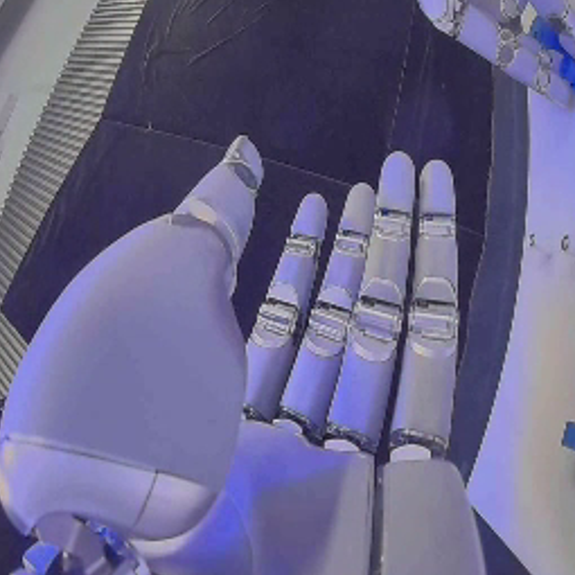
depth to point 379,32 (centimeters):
81.1
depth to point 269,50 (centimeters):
85.7
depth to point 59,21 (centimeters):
114.1
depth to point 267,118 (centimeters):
83.1
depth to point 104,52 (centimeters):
107.7
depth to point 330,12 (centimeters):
84.8
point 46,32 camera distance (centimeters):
113.5
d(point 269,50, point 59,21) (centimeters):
142.0
